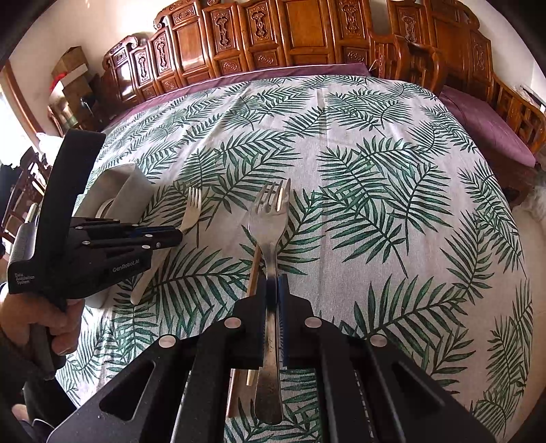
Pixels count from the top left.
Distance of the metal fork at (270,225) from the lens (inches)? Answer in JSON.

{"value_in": 6.0}

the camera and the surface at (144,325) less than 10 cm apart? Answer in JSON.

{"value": false}

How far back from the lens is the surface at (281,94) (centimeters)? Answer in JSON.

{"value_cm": 38.4}

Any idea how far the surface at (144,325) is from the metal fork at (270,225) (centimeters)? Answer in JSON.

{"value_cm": 16.7}

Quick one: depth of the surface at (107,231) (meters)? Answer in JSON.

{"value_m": 0.160}

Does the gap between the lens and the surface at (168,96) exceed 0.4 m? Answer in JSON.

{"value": true}

